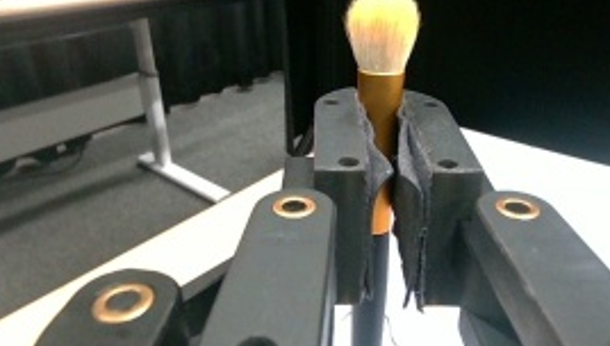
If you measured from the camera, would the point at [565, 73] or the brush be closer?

The brush

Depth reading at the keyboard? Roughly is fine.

Can't see any keyboard

